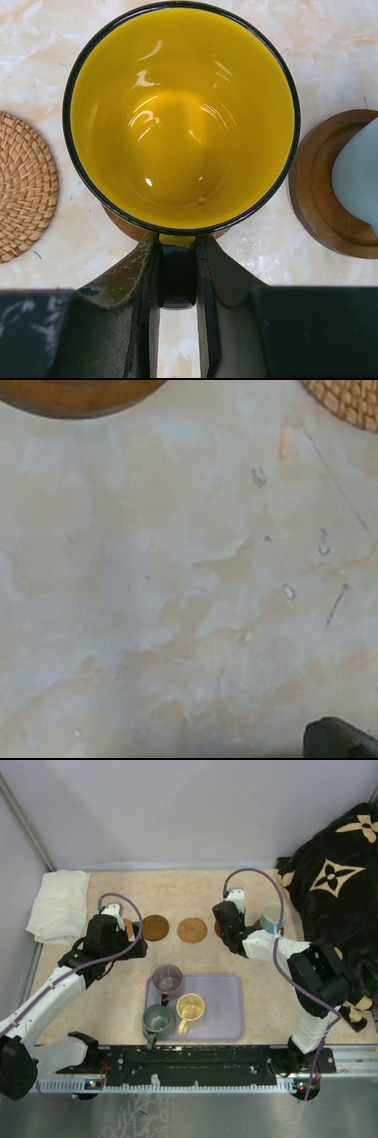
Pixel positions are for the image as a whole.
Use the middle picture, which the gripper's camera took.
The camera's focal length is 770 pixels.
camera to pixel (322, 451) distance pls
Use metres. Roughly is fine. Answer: 0.33 m from the camera.
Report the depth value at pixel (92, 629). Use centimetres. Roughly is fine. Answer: 29 cm.
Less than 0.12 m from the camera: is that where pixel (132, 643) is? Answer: No
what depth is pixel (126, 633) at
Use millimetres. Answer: I'd estimate 290 mm.
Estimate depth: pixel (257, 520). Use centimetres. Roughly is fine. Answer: Looks like 31 cm.
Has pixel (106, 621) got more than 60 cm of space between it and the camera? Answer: No
